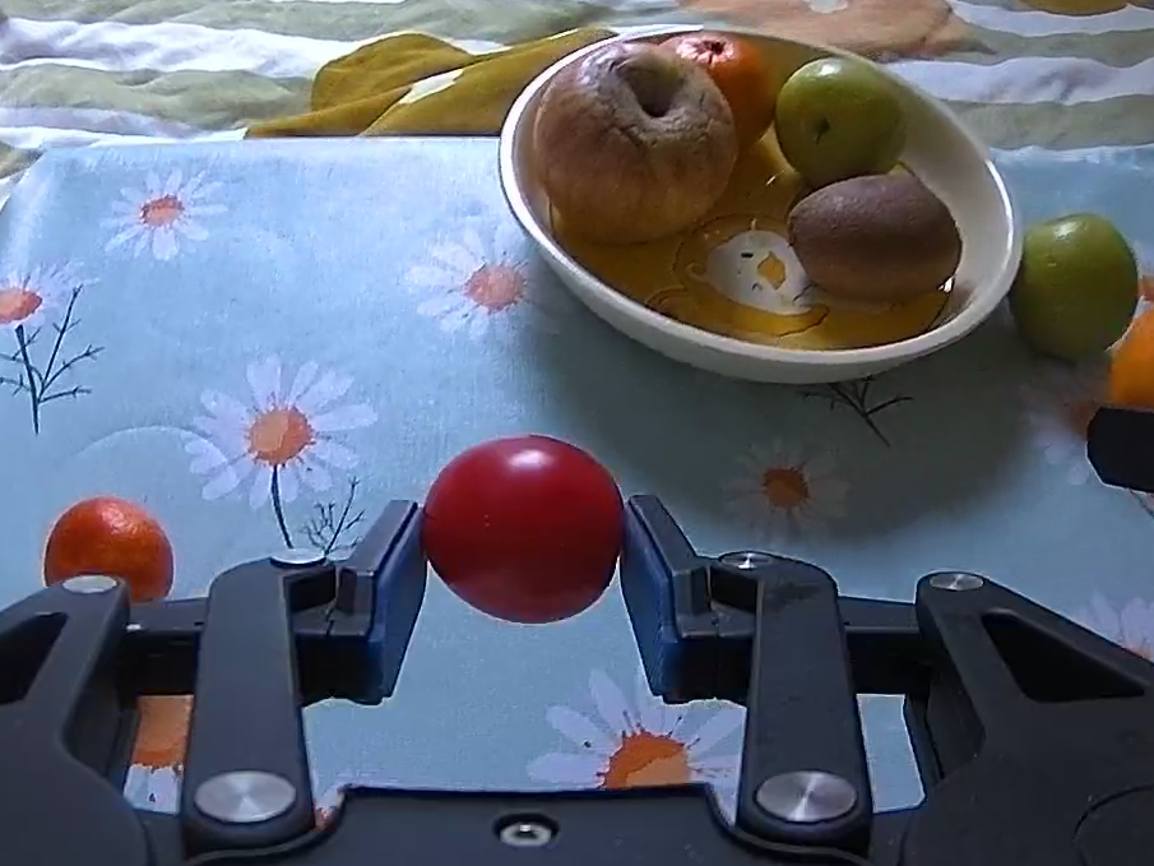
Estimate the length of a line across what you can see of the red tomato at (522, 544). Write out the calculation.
Physical size ≈ 2.9 cm
Opposite edges: (522, 436), (522, 624)
Apparent size = 624 - 436 = 188 px
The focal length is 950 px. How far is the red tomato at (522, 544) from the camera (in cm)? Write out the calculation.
Distance from the camera = focal length × physical size / apparent size = 950 × 2.9 / 188 = 14.7 cm
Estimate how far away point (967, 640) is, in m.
0.083
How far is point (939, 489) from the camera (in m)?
0.286
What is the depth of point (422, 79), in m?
0.760
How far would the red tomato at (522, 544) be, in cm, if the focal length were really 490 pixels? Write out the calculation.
Distance from the camera = focal length × physical size / apparent size = 490 × 2.9 / 188 = 7.6 cm
